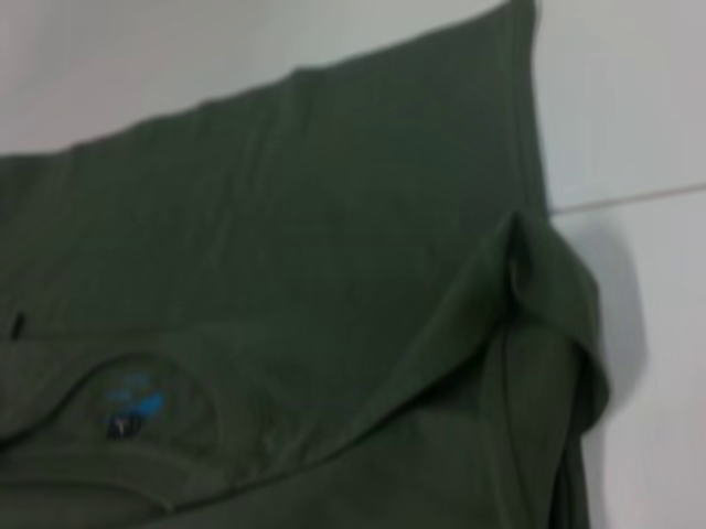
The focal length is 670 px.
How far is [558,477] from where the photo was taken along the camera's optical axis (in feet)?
0.86

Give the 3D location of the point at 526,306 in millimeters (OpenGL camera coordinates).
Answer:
(74, -18, -298)

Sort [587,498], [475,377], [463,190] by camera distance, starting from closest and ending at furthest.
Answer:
[587,498] < [475,377] < [463,190]

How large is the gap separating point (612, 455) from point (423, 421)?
0.08 m

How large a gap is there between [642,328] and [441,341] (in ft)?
0.28

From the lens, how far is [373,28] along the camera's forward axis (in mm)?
498

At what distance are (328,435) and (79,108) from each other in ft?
1.50

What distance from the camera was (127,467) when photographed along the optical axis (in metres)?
0.35

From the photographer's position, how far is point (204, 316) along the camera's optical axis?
394 millimetres

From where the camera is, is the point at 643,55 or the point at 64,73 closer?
the point at 643,55

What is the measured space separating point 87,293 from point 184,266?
7.8cm

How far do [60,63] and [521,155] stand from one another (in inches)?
21.53

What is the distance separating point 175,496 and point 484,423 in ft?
0.52

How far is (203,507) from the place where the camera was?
315mm

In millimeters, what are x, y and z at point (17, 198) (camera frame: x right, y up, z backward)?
(-289, 58, -571)

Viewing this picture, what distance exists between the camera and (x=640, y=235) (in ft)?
1.01

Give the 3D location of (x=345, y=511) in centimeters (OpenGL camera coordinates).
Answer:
(-0.6, -10.3, -28.3)

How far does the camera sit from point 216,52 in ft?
1.90

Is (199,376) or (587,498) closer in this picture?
(587,498)

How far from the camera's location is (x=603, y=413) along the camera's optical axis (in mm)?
269

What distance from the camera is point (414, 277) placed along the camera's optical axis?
1.134 feet

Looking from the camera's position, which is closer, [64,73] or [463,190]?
[463,190]

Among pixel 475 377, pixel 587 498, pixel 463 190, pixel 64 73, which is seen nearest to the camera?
pixel 587 498
